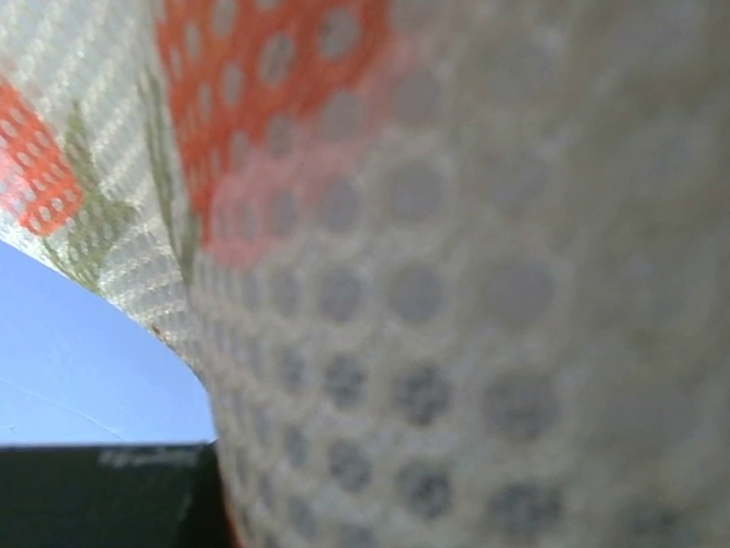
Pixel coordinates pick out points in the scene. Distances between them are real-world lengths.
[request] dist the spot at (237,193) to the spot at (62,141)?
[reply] about 5.6 centimetres
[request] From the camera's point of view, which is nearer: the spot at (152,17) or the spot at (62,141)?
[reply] the spot at (152,17)
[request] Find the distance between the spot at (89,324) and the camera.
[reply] about 61.1 centimetres
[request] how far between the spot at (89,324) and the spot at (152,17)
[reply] about 61.7 centimetres
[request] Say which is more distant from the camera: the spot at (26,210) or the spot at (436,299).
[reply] the spot at (26,210)
